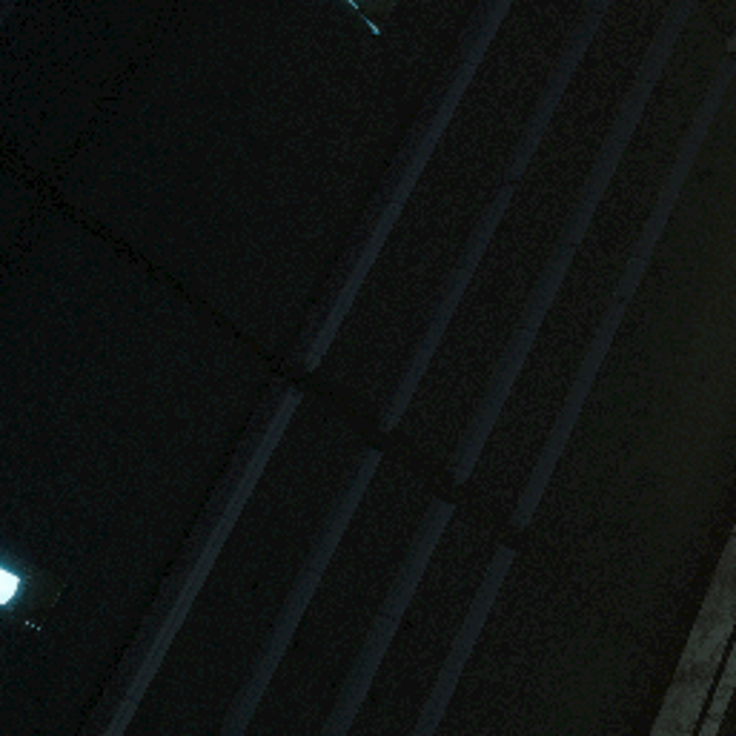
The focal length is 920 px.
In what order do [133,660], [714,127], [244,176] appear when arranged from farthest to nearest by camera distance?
[714,127] → [244,176] → [133,660]

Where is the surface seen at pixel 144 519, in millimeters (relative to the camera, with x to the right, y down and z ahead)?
(-1681, 1150, 6660)

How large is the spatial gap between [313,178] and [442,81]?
1.74 metres

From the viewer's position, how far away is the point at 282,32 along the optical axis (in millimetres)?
7436

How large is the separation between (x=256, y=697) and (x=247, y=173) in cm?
410

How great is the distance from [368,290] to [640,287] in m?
3.44

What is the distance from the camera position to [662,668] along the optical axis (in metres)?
10.3

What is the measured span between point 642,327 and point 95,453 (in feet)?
19.2

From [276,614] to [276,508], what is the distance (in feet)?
3.10

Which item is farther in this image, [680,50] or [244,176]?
[680,50]

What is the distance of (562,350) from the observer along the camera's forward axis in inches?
355

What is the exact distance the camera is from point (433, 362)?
8055 mm

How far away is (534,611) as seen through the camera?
8.79m

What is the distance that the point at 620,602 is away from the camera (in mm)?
9866

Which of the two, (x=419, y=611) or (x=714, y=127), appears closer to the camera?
(x=419, y=611)

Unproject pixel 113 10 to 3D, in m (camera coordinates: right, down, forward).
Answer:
(-1.75, -2.39, 6.39)

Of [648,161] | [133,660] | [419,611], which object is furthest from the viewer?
[648,161]

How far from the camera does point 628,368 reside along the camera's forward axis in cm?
958

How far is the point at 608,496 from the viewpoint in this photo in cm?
975

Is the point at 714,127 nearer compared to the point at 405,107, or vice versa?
the point at 405,107

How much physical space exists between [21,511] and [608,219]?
20.5 ft

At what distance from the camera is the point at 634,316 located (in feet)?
31.6

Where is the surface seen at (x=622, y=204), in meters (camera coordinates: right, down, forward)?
(2.50, -1.57, 9.51)
